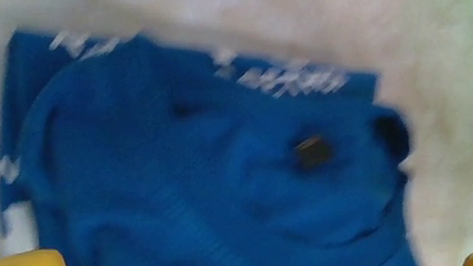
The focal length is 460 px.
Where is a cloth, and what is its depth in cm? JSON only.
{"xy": [230, 263], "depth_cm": 16.8}
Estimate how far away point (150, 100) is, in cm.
16.5
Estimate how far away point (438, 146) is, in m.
0.38
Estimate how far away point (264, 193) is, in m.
0.18
